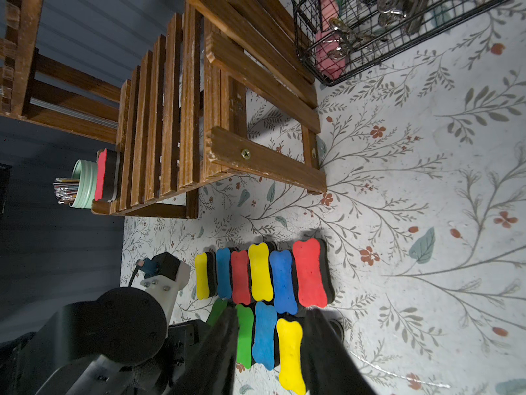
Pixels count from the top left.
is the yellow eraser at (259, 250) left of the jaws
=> Yep.
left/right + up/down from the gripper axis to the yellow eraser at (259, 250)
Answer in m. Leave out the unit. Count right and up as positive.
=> -0.020, -0.118
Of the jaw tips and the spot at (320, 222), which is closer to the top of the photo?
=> The spot at (320, 222).
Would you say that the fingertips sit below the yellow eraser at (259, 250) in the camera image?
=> Yep.
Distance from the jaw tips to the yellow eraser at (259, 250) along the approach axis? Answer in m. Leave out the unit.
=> 0.184
